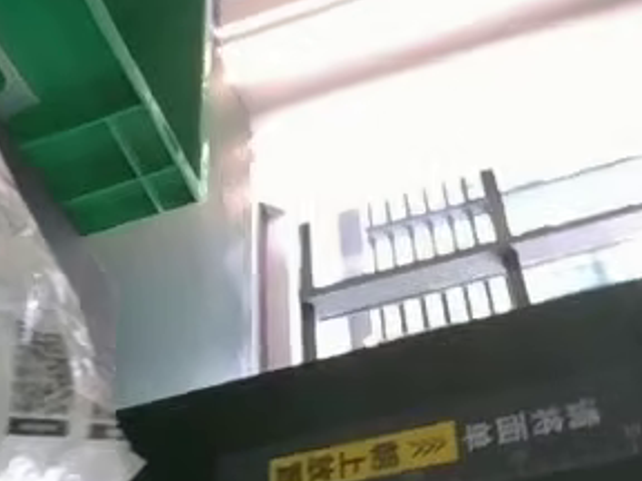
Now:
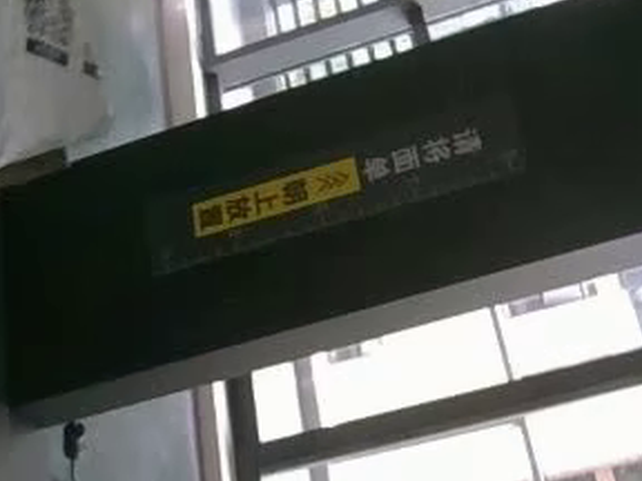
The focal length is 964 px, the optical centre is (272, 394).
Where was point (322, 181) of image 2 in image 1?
[416, 446]
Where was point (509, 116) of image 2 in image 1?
[632, 389]
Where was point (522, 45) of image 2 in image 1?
out of view
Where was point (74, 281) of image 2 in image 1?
out of view
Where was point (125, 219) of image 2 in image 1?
[201, 469]
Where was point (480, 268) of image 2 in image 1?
out of view
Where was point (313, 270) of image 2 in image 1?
out of view
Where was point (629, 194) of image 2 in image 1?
out of view
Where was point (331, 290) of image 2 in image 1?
out of view
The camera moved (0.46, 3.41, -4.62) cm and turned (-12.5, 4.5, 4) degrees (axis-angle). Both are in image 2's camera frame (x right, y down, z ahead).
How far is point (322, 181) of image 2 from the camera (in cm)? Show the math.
Match in image 1: (416, 446)
Lens distortion: small
Without the rotation = (416, 446) rotated by (12.5, -4.5, -4) degrees = (336, 227)
Shift in y = 227 - 181 = 46 px
Pixels from centre = 227 - 394 = -167 px
Depth = (focal length * move down - pixels from centre * move ahead) / shift = (964 * 3.41 - (-167) * (-4.62)) / 46 = (3287.24 - 771.54) / 46 = 2515.7 / 46 = 54.7 cm
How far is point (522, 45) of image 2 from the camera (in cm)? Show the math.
Match in image 1: out of view, so can't triangulate
Depth: about 54.5 cm
